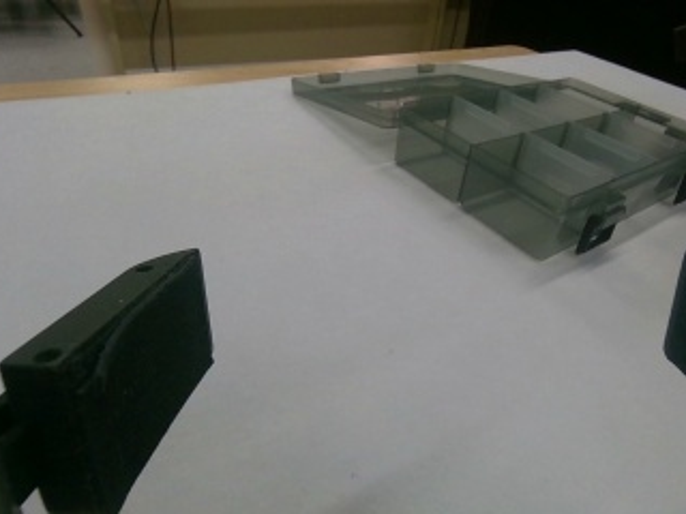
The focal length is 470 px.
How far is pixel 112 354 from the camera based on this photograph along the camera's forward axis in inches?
2.64

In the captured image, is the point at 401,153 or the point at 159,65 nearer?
the point at 401,153

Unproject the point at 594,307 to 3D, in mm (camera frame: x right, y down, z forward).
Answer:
(122, 24, 214)

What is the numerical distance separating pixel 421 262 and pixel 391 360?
0.218ft

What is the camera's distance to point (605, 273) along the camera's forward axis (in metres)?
0.236

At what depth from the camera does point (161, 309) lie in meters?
0.079

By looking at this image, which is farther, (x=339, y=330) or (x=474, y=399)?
(x=339, y=330)

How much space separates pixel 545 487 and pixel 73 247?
0.219 metres

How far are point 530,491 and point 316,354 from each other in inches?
3.50

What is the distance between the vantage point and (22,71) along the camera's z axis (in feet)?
7.436

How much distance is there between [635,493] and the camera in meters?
0.143

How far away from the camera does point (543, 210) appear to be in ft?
0.739

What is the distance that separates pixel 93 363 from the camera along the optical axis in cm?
6.4

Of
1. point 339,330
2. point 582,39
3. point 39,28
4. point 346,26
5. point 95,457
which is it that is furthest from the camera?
point 39,28

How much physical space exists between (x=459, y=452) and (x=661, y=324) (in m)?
0.129

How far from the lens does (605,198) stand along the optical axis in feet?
0.753

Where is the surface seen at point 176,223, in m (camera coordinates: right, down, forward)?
(-0.083, -0.017, 0.245)

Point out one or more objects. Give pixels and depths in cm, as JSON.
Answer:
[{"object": "box", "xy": [534, 161], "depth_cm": 27.1}]
